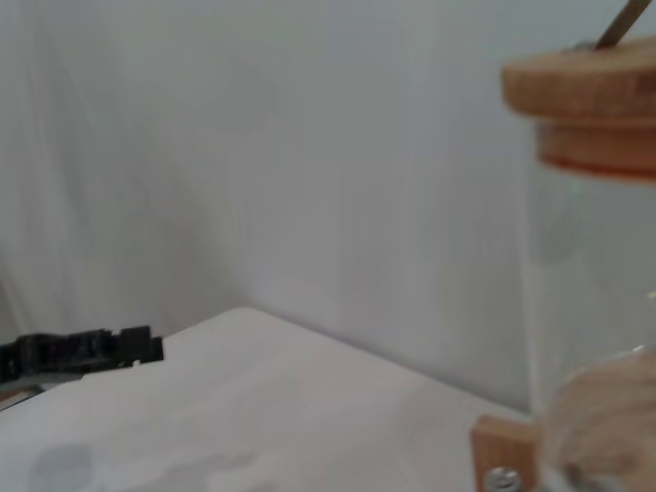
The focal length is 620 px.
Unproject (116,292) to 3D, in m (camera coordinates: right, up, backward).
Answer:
(-0.419, -0.086, -1.195)

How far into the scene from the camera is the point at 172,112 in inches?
32.71

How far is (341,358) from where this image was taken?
0.70 m

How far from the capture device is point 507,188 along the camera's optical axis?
501 mm

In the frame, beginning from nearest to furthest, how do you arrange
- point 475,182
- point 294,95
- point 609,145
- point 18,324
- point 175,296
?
point 609,145, point 475,182, point 294,95, point 175,296, point 18,324

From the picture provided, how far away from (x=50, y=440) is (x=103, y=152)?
0.54 metres

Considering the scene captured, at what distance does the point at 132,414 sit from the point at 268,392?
142 mm

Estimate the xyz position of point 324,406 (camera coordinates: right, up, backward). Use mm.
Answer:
(-11, -158, -618)

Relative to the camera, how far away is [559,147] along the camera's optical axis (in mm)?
205

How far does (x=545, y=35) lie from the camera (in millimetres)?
435

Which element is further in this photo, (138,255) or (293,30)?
(138,255)

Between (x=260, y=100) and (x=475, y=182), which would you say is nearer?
(x=475, y=182)

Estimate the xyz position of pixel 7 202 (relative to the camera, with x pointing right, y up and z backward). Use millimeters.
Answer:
(-780, 108, -1495)

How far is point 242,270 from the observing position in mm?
842

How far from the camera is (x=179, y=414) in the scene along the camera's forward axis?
643mm

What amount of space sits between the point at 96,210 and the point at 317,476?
780 mm

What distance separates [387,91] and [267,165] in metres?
0.21

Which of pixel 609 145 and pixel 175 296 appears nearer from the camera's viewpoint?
pixel 609 145

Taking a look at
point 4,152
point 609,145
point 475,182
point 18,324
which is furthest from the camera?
point 18,324

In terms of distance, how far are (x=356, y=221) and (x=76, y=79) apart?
0.61 meters

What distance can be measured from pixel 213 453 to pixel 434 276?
0.861 feet

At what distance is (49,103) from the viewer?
111.2cm

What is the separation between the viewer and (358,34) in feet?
1.83
